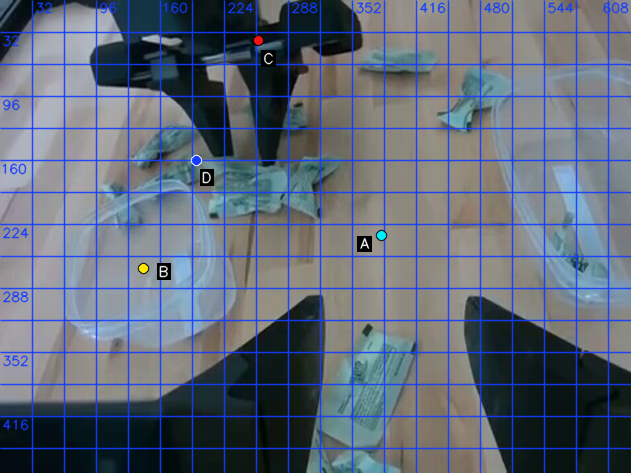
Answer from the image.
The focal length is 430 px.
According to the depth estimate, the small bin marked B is 31 centimetres from the camera.
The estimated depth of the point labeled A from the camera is 27 centimetres.
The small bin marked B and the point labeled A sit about 17 centimetres from each other.
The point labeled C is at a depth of 28 centimetres.
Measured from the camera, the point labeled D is 35 centimetres away.
